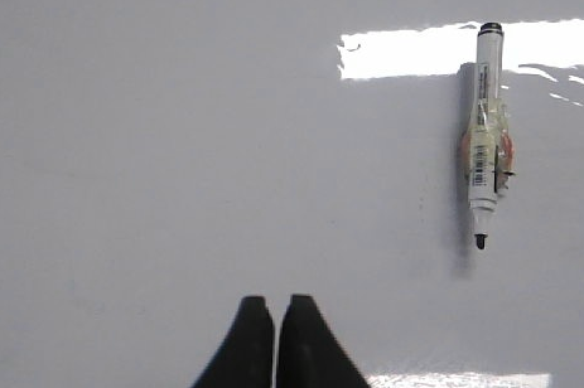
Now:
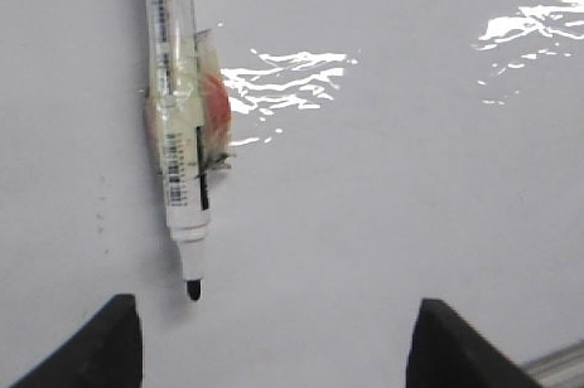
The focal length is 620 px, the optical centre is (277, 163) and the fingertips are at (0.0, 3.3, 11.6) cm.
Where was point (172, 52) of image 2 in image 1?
[488, 103]
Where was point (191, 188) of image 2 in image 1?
[489, 176]
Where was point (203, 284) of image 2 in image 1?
[487, 241]
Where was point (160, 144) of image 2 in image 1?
[472, 153]
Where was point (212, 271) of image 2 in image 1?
[492, 240]
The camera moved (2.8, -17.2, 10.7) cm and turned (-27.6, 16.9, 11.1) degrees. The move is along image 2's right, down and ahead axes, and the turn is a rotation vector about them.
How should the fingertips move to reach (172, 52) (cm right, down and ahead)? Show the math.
In image 1: (488, 103)
Lens distortion: small
With the camera's turn undone = (488, 103) rotated by (27.6, -16.9, -11.1) degrees = (267, -258)
Shift in y = -258 - 52 = -310 px
Pixels from centre = -258 - 163 = -421 px
Depth = (focal length × move down - pixels from centre × move ahead) / shift = (620 × (-17.2) - (-421) × 10.7) / (-310) = (-10664 - (-4504.7)) / (-310) = -6159.3 / (-310) = 19.9 cm
Right of the camera = (x - centre x) × depth / focal length = (172 - 277) × 19.9 / 620 = -3.4 cm
Down from the camera = (y - centre y) × depth / focal length = (52 - 163) × 19.9 / 620 = -3.6 cm
Offset = (right, down, depth) - fingertips = (-3.4, -3.6, 19.9) - (0.0, 3.3, 11.6) = (-3.4, -6.9, 8.3) cm
Between the fingers? no
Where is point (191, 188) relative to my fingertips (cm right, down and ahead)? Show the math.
In image 1: (489, 176)
Lens distortion: small
With the camera's turn undone = (489, 176) rotated by (27.6, -16.9, -11.1) degrees = (277, -164)
Shift in y = -164 - 188 = -352 px
Pixels from centre = -164 - 163 = -327 px
Depth = (focal length × move down - pixels from centre × move ahead) / shift = (620 × (-17.2) - (-327) × 10.7) / (-352) = (-10664 - (-3498.9)) / (-352) = -7165.1 / (-352) = 20.4 cm
Right of the camera = (x - centre x) × depth / focal length = (191 - 277) × 20.4 / 620 = -2.8 cm
Down from the camera = (y - centre y) × depth / focal length = (188 - 163) × 20.4 / 620 = 0.8 cm
Offset = (right, down, depth) - fingertips = (-2.8, 0.8, 20.4) - (0.0, 3.3, 11.6) = (-2.8, -2.5, 8.8) cm
Between the fingers? no
